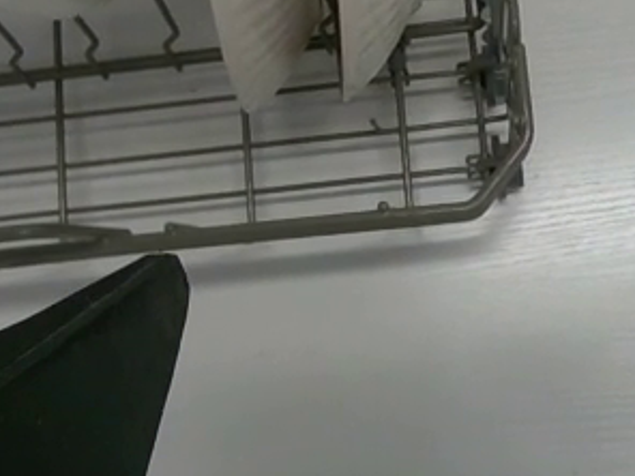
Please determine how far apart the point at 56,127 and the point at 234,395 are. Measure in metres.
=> about 0.189 m
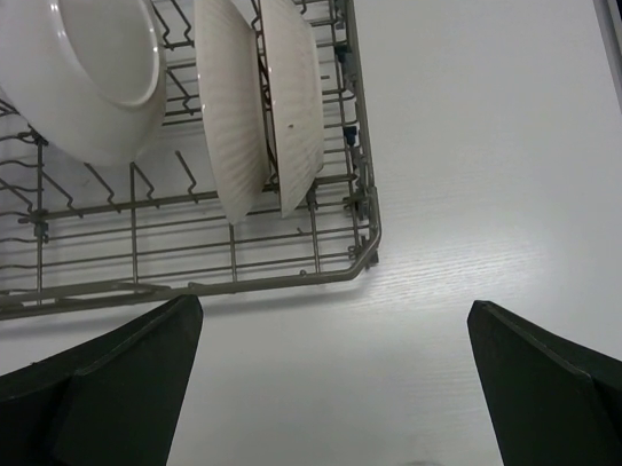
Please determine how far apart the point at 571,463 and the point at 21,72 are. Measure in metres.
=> about 0.339 m
